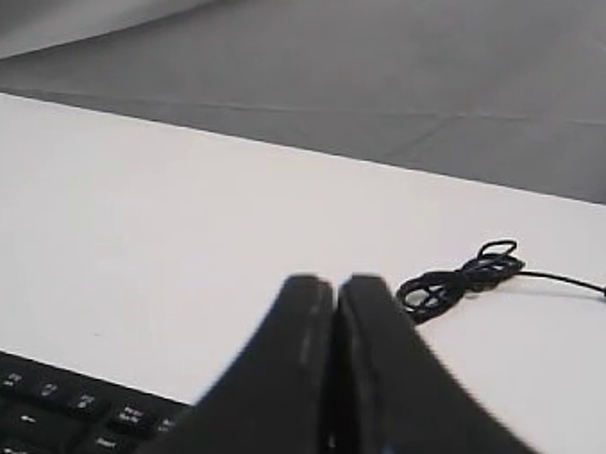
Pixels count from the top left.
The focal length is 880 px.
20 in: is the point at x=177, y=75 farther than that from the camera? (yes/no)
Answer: Yes.
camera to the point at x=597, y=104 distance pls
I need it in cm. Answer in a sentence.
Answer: Measured from the camera, the point at x=597, y=104 is 113.0 cm away.
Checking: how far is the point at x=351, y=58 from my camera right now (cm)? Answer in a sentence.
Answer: The depth of the point at x=351, y=58 is 120.0 cm.
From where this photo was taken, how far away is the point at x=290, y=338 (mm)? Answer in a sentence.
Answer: From the lens, the point at x=290, y=338 is about 96 mm away.
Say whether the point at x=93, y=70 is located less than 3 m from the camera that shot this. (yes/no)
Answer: Yes.
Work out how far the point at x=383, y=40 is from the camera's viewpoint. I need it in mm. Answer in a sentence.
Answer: The point at x=383, y=40 has a depth from the camera of 1176 mm.
